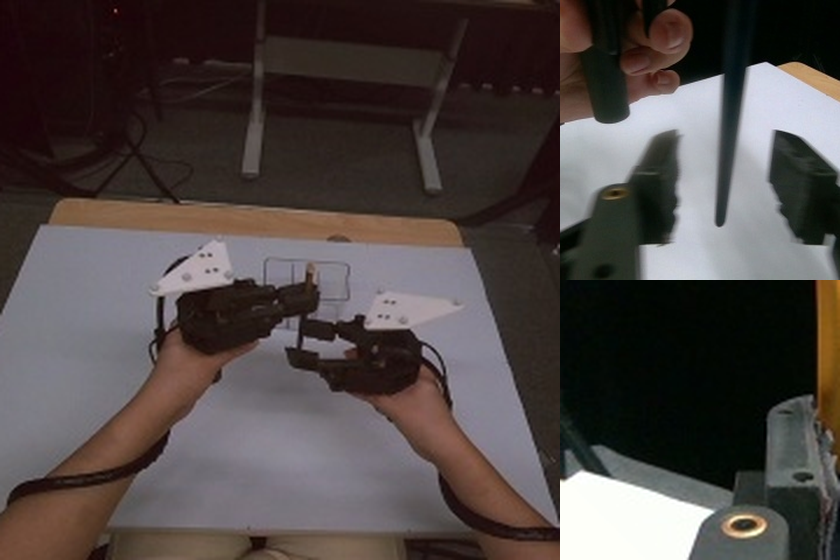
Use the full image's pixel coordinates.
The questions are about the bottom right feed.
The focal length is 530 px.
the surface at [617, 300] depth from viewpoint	1.44 m
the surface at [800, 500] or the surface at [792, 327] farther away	the surface at [792, 327]
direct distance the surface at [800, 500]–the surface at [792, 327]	1.19 m
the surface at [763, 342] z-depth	1.28 m
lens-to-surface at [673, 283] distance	1.34 m
